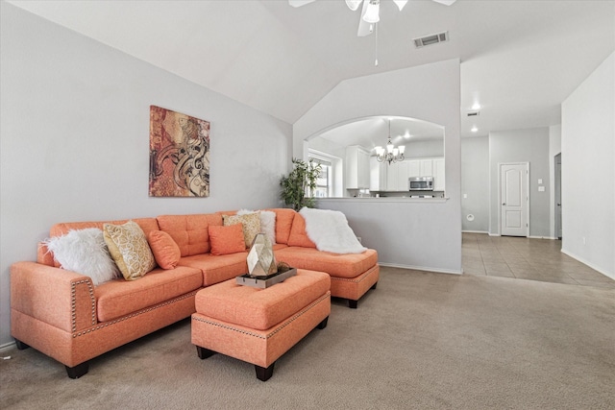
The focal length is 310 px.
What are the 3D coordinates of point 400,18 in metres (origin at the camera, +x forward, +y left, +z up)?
(3.42, -1.04, 2.09)

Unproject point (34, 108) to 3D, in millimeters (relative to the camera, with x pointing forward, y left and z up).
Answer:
(2367, 2121, 745)

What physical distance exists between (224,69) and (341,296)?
119 inches

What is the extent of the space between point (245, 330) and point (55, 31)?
2.82 metres

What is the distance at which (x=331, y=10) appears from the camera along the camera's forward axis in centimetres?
329

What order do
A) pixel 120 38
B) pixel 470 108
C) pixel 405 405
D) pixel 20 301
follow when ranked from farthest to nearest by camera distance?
pixel 470 108 > pixel 120 38 > pixel 20 301 > pixel 405 405

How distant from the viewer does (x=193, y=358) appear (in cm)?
205

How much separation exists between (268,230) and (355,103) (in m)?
2.65

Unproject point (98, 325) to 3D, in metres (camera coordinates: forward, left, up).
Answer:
(1.92, 1.31, -0.76)

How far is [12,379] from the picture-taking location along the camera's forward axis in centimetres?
182

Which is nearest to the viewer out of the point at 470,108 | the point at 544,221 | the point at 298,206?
the point at 298,206

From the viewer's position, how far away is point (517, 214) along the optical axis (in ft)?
27.6

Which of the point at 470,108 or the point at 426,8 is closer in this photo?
the point at 426,8

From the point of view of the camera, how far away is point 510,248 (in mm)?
6527

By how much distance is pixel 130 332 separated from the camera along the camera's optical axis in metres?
2.09

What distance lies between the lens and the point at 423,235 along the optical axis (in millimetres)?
4582

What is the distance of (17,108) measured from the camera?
89.6 inches

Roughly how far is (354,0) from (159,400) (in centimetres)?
280

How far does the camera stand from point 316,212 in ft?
13.4

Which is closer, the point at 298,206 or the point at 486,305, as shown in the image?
the point at 486,305

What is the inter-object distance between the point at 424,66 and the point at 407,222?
233 cm

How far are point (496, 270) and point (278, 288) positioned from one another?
390cm

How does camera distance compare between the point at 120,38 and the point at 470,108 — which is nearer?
the point at 120,38
